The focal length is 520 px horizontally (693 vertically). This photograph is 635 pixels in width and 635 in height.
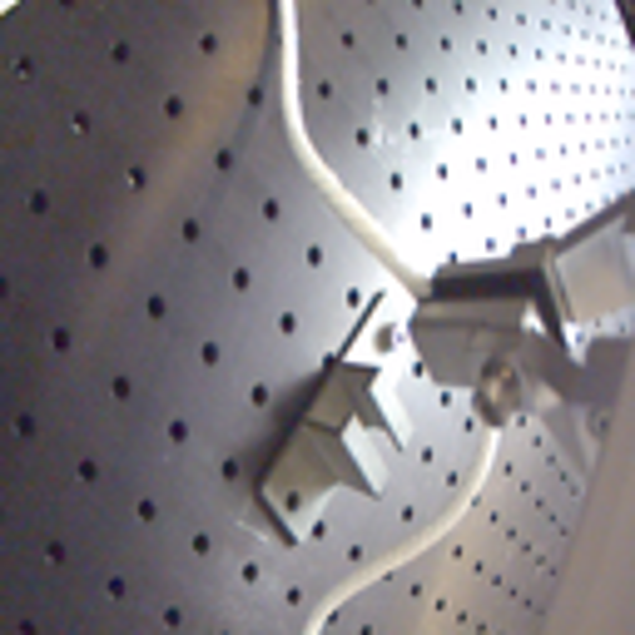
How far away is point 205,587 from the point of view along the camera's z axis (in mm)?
191

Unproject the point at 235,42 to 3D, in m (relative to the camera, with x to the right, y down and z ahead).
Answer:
(-0.034, -0.083, 0.193)

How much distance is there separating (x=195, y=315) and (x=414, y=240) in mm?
116

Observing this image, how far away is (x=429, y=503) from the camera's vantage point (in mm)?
264

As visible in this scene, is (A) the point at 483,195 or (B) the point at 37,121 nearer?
(B) the point at 37,121

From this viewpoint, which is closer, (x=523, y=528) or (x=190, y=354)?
(x=190, y=354)

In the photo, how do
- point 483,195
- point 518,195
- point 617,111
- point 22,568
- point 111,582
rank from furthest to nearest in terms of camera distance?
point 617,111 → point 518,195 → point 483,195 → point 111,582 → point 22,568

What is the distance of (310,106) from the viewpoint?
215 millimetres

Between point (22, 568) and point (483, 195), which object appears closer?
point (22, 568)

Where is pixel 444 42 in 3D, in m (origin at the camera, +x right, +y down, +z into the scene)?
(0.068, -0.118, 0.271)

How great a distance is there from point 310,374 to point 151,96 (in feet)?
0.345

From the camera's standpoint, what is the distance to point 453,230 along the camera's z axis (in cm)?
27.1

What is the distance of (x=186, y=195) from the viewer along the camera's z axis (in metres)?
0.184

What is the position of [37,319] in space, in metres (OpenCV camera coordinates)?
(-0.093, 0.000, 0.153)

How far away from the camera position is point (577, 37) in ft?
1.203

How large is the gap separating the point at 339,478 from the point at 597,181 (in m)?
0.306

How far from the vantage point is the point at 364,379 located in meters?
0.207

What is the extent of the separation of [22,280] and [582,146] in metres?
0.388

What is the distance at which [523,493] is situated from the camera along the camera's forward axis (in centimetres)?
32.1

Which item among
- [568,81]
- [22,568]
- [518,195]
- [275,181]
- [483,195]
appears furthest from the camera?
[568,81]

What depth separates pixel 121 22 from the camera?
6.51 inches

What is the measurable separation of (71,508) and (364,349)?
131mm

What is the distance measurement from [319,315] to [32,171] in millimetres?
122
